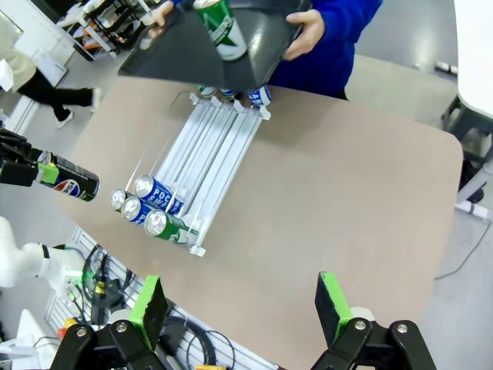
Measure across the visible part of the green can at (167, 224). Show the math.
Actual size ~ 4.6 cm
Opposite edges: (164, 238), (170, 215)
Size in pixels = sqrt((170 - 164)**2 + (238 - 215)**2) = 24 px
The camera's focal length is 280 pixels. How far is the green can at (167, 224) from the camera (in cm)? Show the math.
Depth = focal length * actual size / size in pixels = 280 * 4.6 / 24 = 53.7 cm
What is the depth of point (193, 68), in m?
0.51
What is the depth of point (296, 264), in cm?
53.8
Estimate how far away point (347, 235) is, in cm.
52.3
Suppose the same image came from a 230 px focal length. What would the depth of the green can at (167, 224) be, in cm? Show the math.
Depth = focal length * actual size / size in pixels = 230 * 4.6 / 24 = 44.1 cm
